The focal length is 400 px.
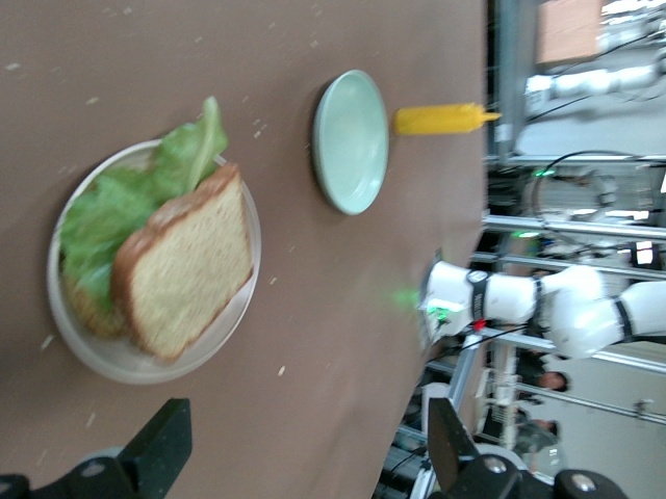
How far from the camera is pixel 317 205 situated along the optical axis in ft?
1.83

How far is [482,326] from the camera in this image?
40.09 inches

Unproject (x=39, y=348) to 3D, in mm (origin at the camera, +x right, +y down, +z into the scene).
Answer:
(-208, 66, 280)

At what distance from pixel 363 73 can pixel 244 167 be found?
1.012 ft

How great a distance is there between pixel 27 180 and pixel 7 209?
0.02m

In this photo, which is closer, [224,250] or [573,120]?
[224,250]

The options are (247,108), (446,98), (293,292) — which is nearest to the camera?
(247,108)

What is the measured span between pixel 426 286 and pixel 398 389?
264 mm

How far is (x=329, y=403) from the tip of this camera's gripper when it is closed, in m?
0.52

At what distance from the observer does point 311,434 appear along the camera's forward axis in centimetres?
61.2

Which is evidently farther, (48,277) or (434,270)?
(434,270)

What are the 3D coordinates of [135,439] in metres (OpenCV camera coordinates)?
(-0.060, 0.055, 0.119)

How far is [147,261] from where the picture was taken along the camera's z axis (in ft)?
0.86

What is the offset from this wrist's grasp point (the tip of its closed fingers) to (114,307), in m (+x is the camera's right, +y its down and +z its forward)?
(-0.145, -0.025, 0.116)

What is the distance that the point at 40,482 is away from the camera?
28.9 centimetres

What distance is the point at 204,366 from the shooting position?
1.355ft

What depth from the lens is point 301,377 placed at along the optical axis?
22.38 inches

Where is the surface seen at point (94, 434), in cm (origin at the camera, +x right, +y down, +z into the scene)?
(-19.4, 14.4, 32.0)

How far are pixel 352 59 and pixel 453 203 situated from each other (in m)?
0.68

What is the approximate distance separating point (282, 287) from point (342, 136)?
238mm

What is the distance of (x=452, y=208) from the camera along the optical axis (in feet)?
3.85

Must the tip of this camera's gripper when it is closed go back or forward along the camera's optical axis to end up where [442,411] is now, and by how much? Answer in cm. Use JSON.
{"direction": "back", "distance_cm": 2.9}

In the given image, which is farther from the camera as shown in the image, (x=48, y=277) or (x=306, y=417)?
(x=306, y=417)

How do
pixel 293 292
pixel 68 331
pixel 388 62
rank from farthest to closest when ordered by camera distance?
pixel 388 62
pixel 293 292
pixel 68 331

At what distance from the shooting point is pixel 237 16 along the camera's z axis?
398mm

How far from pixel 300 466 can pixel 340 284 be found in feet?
0.91

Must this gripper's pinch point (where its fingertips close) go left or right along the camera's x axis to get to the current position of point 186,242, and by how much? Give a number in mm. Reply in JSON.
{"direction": "left", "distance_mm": 99}
